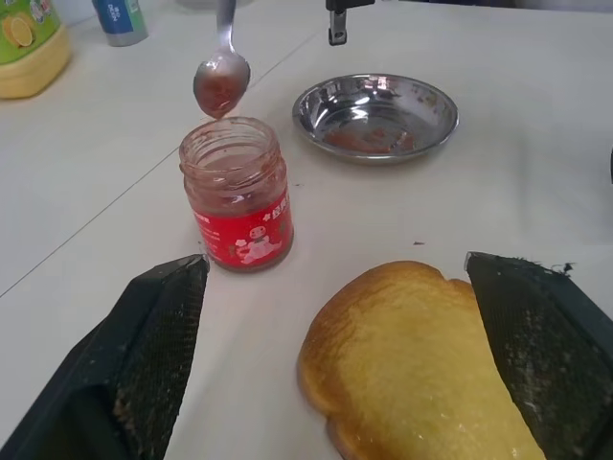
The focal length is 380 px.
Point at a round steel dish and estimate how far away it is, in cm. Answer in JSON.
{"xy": [375, 115], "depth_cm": 35.6}
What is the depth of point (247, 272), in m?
0.241
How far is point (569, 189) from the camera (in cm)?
27.5
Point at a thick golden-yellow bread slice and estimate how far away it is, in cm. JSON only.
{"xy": [421, 369], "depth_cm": 17.1}
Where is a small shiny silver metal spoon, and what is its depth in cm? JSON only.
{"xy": [222, 73], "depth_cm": 18.7}
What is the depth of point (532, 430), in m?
0.075
